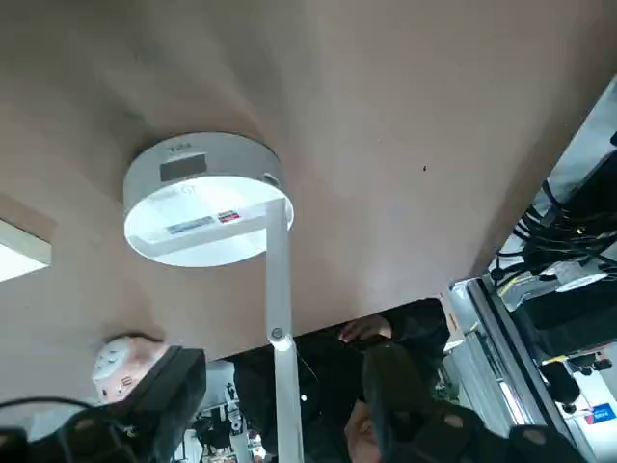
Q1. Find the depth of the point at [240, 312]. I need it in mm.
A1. Looks like 536 mm.

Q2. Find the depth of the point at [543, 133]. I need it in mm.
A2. Looks like 332 mm.

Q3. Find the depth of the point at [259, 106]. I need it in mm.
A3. Looks like 229 mm.

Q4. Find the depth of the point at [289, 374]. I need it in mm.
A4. Looks like 224 mm.

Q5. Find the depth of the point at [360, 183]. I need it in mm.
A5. Looks like 329 mm.

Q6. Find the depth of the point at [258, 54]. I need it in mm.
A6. Looks like 199 mm.

